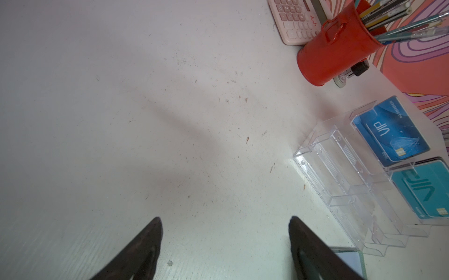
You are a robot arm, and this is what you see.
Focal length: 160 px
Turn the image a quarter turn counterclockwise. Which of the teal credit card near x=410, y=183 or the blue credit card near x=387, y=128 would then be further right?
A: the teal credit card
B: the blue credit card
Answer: A: the teal credit card
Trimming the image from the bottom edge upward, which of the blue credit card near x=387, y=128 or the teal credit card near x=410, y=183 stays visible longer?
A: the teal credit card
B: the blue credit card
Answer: B: the blue credit card
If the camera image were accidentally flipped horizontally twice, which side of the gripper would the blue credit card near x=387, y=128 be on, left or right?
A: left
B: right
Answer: B: right
